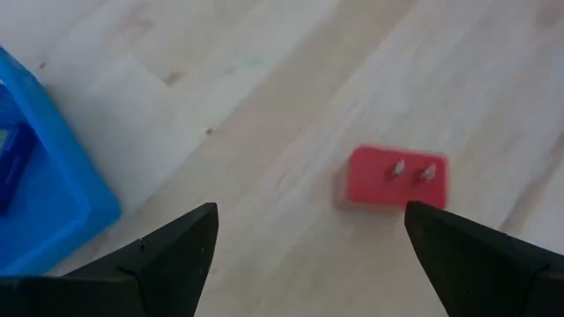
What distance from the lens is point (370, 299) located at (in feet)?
0.56

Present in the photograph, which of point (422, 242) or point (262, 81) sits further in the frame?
point (262, 81)

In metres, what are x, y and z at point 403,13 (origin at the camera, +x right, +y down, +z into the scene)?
(0.093, -0.116, 0.221)

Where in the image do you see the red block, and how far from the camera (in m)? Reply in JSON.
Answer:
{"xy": [394, 179], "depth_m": 0.129}

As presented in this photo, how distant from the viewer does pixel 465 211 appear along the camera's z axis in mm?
184

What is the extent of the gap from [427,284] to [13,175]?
0.28 metres

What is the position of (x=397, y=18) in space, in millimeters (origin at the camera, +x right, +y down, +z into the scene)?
(88, -112, 220)

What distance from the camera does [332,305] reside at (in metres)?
0.17

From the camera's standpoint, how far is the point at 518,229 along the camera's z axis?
0.595ft

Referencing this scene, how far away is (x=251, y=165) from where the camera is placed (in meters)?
0.19

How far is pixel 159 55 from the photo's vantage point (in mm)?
213

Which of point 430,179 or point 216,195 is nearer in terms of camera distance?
point 430,179

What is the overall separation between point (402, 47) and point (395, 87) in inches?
1.38

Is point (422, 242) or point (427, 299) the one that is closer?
point (422, 242)

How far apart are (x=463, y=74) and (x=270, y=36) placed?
0.15 metres

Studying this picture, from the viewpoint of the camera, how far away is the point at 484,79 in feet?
0.68

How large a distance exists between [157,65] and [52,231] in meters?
0.13

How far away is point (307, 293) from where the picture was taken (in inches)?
6.80
